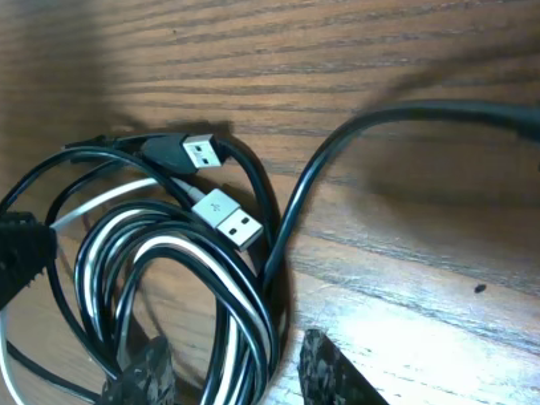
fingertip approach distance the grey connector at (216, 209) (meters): 0.074
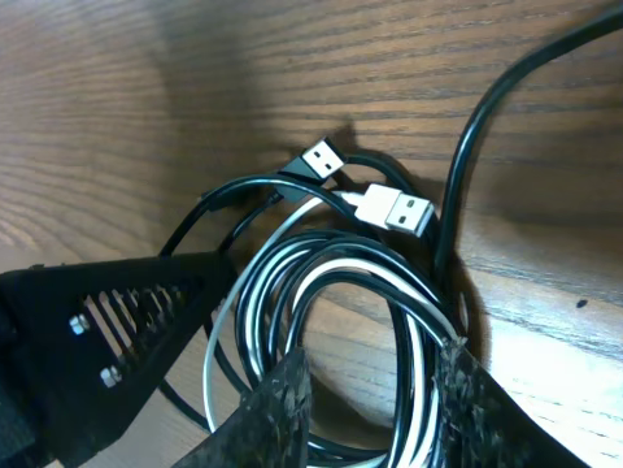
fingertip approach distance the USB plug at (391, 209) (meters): 0.064
